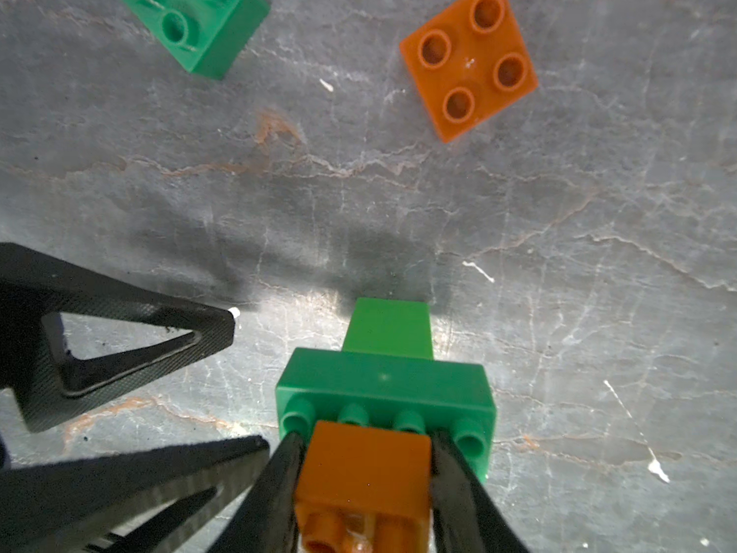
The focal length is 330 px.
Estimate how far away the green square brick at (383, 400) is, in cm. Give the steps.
True size ~ 6.4 cm
Opposite edges: (280, 378), (494, 425)
Size in the image = sqrt((494 - 280)**2 + (425 - 378)**2) = 219 px
Depth = focal length * true size / size in the image = 330 * 6.4 / 219 = 9.6 cm
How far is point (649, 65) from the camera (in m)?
0.11
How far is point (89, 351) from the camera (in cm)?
17.4
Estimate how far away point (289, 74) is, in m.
0.12
